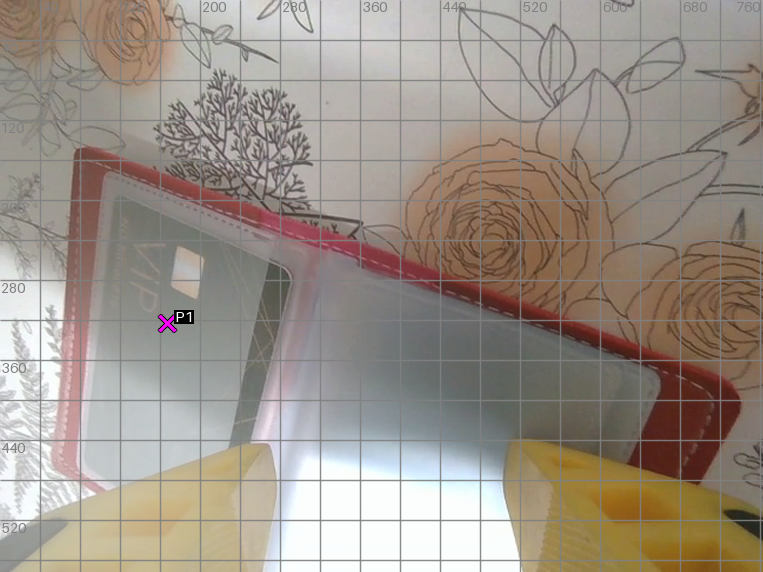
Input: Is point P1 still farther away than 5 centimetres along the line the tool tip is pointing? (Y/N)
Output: N
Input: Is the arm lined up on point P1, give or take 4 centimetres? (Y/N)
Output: N
